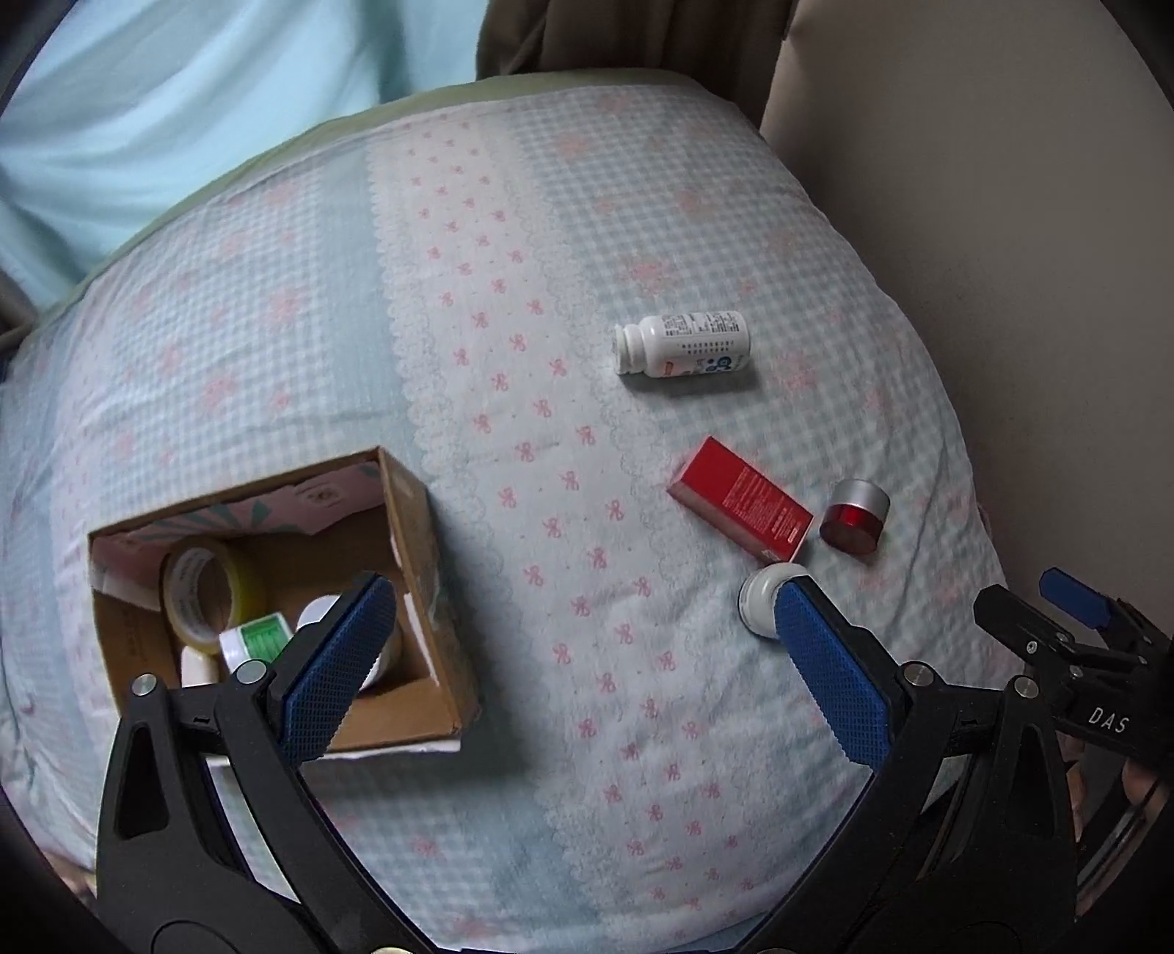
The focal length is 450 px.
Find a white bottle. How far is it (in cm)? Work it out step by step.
Pixel: (682, 344)
Edge pixels: (680, 313), (684, 375)
Span in pixels = √((684 - 680)² + (375 - 313)²) = 62 px
Actual span ≈ 4.8 cm
Distance = focal length · actual span / span in pixels = 450 · 4.8 / 62 = 34.8 cm
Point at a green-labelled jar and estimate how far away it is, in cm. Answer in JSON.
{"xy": [257, 638], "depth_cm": 22.4}
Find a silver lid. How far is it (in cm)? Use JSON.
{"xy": [865, 494], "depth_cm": 30.3}
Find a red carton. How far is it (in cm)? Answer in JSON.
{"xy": [742, 500], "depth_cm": 30.4}
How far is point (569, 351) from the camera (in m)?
0.367
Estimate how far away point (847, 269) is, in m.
0.428
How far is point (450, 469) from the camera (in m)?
0.336
